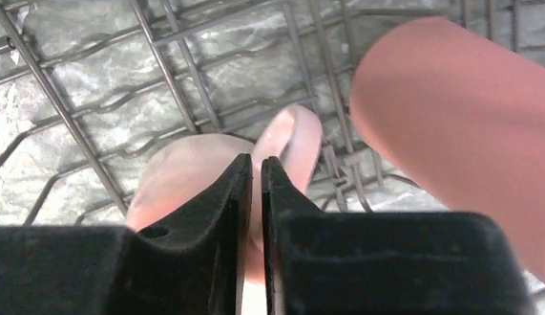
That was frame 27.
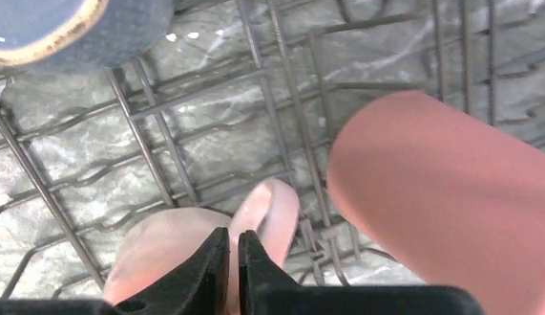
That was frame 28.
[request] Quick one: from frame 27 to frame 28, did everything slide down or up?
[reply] down
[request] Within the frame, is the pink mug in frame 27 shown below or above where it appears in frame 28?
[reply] above
